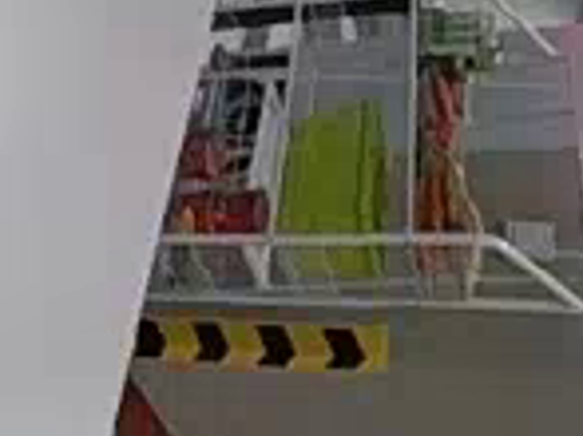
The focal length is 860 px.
> The surface at (152, 120) — depth, in m?
0.70 meters
> Is the surface at (569, 144) more distant from the camera than 3.6 meters? (Y/N)
N
> depth from camera for the surface at (477, 410)
Answer in m.
2.52 meters
> Hey, which is nearer the camera, the surface at (291, 255) or the surface at (224, 17)?
the surface at (291, 255)
> How far do you reckon the surface at (291, 255) is from the surface at (509, 93), in m?
0.99 meters
> From where this photo was taken, how far away is the surface at (509, 93), in m?
2.53 meters
